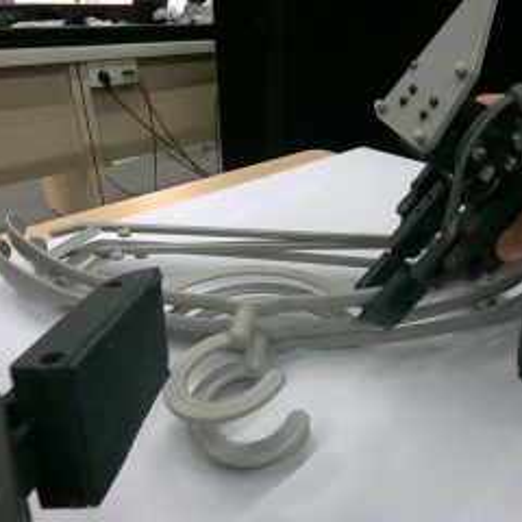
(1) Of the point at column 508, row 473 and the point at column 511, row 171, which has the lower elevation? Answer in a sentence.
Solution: Of the point at column 508, row 473 and the point at column 511, row 171, the point at column 508, row 473 is lower.
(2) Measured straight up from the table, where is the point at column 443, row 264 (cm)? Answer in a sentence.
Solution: The point at column 443, row 264 is 7.5 cm above the table.
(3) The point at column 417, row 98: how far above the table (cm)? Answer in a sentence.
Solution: Relative to the table, the height of the point at column 417, row 98 is 15.9 cm.
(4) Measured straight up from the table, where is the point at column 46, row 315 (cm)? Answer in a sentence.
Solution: Measured up from the table, the point at column 46, row 315 is at 0.0 cm.
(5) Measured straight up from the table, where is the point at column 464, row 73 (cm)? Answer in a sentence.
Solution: Relative to the table, the height of the point at column 464, row 73 is 17.2 cm.
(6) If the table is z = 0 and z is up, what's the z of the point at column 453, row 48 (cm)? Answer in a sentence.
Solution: The point at column 453, row 48 is 18.2 cm above the table.
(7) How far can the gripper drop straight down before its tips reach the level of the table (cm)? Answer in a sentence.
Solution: The fingertips are 14.1 cm off the table.
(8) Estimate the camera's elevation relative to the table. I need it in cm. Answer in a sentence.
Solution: The lens's height over the table is 20.2 cm.
